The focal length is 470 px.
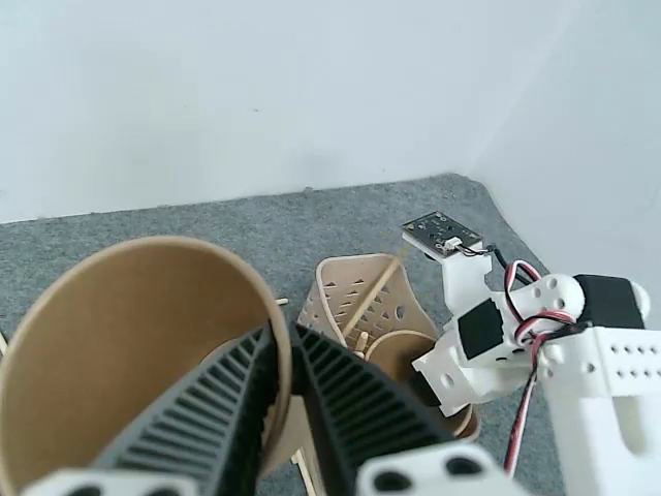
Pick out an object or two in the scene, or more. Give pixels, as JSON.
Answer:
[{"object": "paper cup", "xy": [115, 341]}]

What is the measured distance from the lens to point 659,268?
64.0cm

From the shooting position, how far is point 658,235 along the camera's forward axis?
63.8 cm
